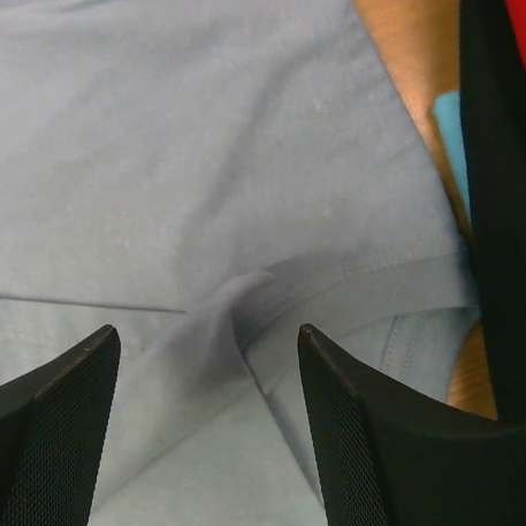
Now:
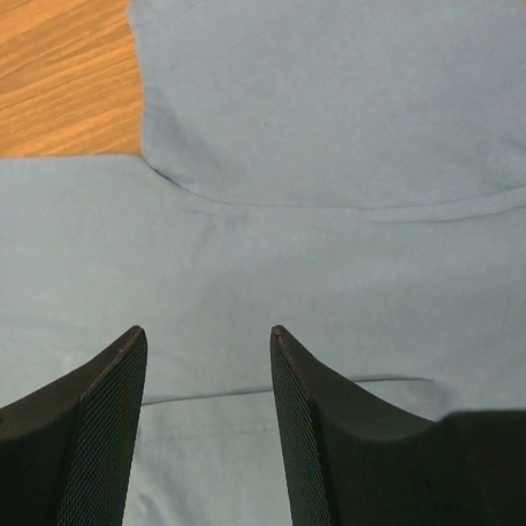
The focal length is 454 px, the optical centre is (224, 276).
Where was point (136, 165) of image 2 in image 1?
out of view
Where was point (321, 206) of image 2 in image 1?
[14, 15]
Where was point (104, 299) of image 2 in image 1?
out of view
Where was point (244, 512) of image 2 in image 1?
hidden
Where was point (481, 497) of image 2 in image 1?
on the gripper
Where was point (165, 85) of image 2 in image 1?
out of view
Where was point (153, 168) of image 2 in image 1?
out of view
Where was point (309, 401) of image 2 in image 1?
on the gripper
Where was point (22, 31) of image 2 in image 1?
out of view
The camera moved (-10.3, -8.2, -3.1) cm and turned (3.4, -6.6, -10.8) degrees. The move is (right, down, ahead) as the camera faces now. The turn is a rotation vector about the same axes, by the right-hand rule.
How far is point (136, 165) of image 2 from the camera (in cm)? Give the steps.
Match in image 1: out of view, so can't triangulate
Depth ~ 29.2 cm
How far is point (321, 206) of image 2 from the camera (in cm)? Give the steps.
Match in image 1: (14, 15)
Lens distortion: small
Corrected for the turn = (14, 15) rotated by (-3.4, 6.6, 10.8) degrees = (125, 31)
Disparity in x = 125 - 321 = -196 px
Pixels from centre = 125 - 224 = -99 px
Depth = (focal length * move right - pixels from centre * move ahead) / disparity = (454 * (-10.3) - (-99) * (-3.1)) / (-196) = (-4676.2 - 306.9) / (-196) = -4983.1 / (-196) = 25.4 cm
